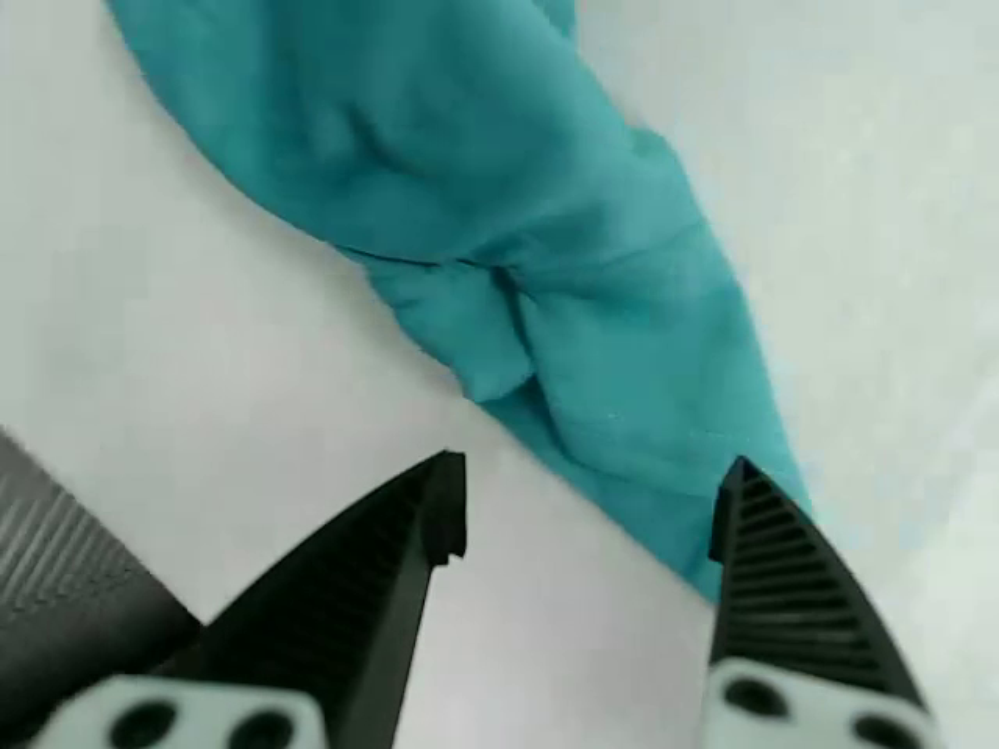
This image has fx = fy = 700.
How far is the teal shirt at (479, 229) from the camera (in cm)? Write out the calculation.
Real span ≈ 7.7 cm
Edges: (397, 320), (603, 94)
Span in pixels = sqrt((603 - 397)^2 + (320 - 94)^2) = 306 px
Depth = focal length * real span / span in pixels = 700 * 7.7 / 306 = 17.6 cm
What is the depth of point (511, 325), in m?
0.190
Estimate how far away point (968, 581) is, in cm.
17.7
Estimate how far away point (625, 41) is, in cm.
19.4
